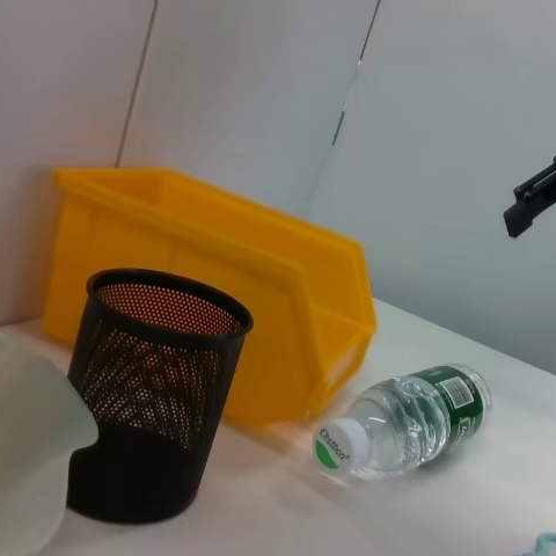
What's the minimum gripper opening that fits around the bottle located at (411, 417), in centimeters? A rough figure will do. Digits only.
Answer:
6
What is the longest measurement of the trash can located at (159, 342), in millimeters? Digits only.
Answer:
129
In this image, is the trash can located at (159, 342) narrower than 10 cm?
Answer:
Yes.
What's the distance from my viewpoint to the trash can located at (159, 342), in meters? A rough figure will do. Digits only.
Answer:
0.32
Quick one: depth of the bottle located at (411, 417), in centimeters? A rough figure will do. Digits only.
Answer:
46
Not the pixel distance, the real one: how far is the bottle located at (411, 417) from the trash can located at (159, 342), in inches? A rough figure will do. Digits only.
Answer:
8
